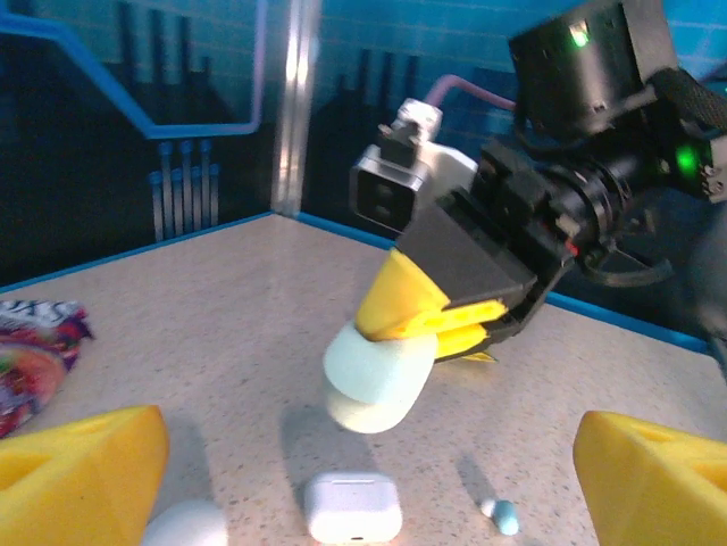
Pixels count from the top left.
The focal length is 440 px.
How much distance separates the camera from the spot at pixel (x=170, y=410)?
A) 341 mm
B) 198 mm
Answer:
A)
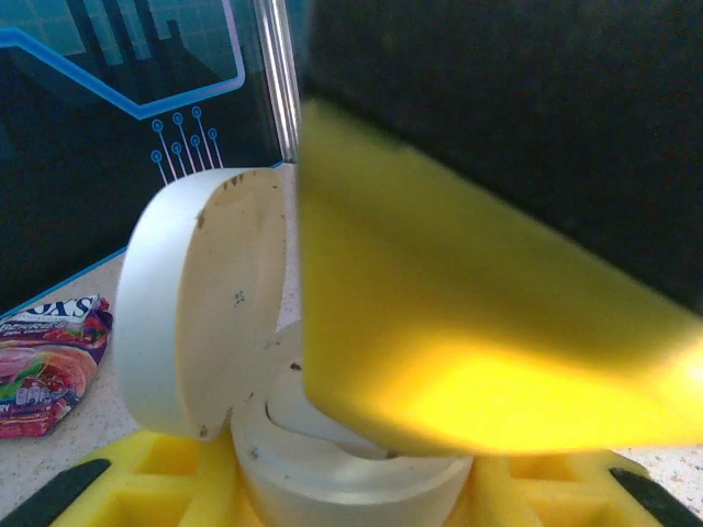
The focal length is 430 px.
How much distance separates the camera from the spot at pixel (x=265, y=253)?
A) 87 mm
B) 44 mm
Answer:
A)
